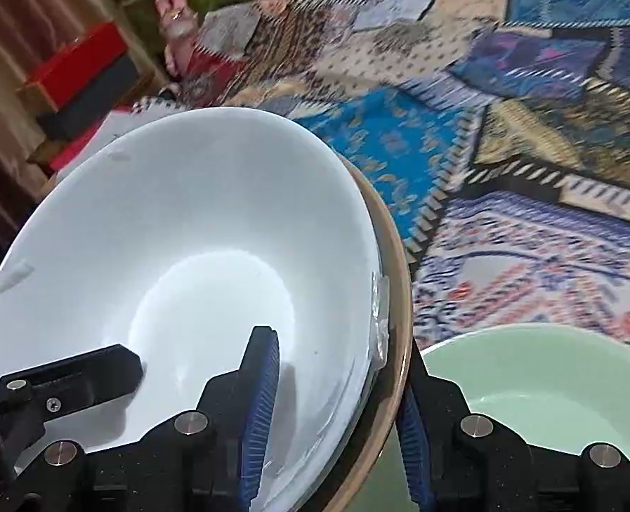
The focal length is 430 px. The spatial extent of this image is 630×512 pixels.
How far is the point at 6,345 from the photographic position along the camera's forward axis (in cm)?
13.3

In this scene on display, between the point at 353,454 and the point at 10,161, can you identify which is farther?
the point at 10,161

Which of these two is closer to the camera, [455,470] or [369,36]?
[455,470]

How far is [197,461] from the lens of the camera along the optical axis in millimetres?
71

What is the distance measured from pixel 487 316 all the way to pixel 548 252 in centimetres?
5.9

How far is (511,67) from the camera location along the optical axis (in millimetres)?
392

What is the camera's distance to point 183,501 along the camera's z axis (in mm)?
59

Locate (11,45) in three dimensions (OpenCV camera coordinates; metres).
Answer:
(-1.134, -0.762, 1.175)

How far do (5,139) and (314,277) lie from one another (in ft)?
5.341

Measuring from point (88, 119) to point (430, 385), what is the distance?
105.9 centimetres

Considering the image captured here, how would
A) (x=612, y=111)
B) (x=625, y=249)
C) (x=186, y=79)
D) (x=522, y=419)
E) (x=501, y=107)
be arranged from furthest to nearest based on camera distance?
(x=186, y=79) → (x=501, y=107) → (x=612, y=111) → (x=625, y=249) → (x=522, y=419)

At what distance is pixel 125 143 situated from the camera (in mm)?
151

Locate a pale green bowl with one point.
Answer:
(550, 439)

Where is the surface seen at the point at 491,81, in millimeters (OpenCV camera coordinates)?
(179, -176, 391)

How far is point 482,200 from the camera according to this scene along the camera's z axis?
0.953 ft

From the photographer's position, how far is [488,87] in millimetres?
388

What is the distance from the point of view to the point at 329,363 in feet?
0.395

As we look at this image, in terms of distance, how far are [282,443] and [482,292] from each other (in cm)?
16.5
